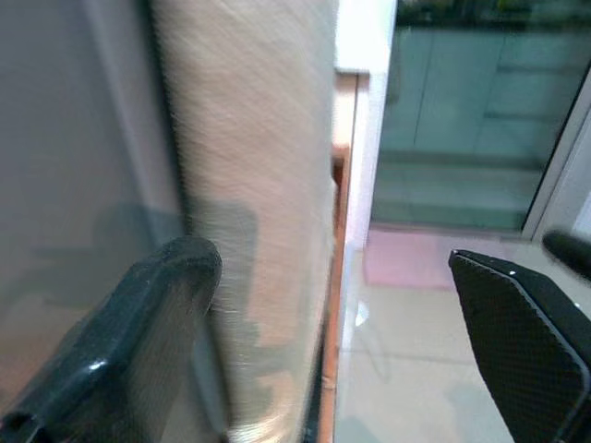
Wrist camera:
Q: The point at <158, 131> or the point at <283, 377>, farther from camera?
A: point at <283, 377>
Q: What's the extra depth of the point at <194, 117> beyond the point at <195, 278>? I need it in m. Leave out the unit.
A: 0.024
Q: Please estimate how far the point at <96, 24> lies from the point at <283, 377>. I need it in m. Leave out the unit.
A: 0.184
